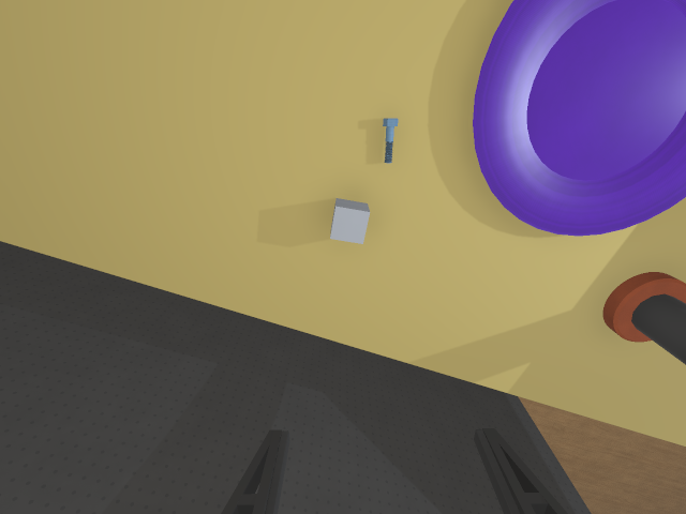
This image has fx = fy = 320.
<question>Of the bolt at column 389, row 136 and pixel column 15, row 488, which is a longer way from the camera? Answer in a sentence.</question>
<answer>Of the bolt at column 389, row 136 and pixel column 15, row 488, the camera is farther from pixel column 15, row 488.</answer>
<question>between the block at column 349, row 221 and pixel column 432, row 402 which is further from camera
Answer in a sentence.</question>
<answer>Between the block at column 349, row 221 and pixel column 432, row 402, the one lying at greater depth is pixel column 432, row 402.</answer>
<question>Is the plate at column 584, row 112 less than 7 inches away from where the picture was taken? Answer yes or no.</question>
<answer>no</answer>
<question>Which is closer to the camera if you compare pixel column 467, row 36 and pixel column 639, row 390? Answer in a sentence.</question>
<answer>For pixel column 467, row 36 versus pixel column 639, row 390, closer to the camera is pixel column 467, row 36.</answer>
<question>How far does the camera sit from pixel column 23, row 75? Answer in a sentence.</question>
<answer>Pixel column 23, row 75 sits 11.8 inches from the camera.</answer>
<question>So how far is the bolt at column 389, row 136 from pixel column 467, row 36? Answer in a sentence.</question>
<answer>The vector from the bolt at column 389, row 136 to pixel column 467, row 36 has a length of 4.2 inches.</answer>
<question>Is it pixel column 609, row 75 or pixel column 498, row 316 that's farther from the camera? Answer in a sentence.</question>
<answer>Of the two, pixel column 609, row 75 and pixel column 498, row 316, the farther is pixel column 498, row 316.</answer>
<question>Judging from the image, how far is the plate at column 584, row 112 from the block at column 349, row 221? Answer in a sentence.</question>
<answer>In the real scene, the plate at column 584, row 112 and the block at column 349, row 221 are separated by 9.8 inches, point to point.</answer>
